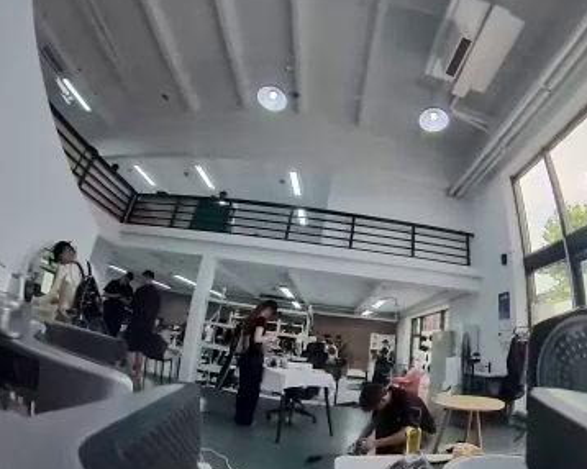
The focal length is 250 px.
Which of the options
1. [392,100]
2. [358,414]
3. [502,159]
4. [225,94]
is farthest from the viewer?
[225,94]

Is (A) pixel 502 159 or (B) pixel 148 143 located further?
(B) pixel 148 143

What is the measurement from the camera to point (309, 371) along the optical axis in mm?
2552

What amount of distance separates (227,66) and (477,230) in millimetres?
6263

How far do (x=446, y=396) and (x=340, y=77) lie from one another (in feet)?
17.906

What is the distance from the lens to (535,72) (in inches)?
93.31

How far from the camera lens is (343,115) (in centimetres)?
536.0

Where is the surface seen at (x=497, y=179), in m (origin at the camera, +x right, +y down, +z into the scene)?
(3.835, -1.228, 3.746)

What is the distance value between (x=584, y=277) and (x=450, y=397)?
2.513 metres

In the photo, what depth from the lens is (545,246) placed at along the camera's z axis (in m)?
2.499

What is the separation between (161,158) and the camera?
617.6cm

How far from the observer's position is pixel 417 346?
5.533 metres

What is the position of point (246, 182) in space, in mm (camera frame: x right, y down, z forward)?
(-1279, -1401, 6895)

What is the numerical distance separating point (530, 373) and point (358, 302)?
6.219 metres

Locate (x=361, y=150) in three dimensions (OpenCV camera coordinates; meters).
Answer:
(1.474, -1.957, 5.421)

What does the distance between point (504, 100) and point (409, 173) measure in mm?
2445

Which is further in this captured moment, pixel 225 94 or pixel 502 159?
pixel 225 94

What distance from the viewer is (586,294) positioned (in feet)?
5.322

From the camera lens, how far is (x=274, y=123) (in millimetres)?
5828

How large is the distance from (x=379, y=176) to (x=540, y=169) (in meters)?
3.208

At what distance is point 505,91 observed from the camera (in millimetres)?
3109

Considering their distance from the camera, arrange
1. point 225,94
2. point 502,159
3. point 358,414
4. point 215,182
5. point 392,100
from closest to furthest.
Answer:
point 358,414 < point 502,159 < point 392,100 < point 225,94 < point 215,182

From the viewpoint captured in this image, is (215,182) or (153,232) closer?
(153,232)
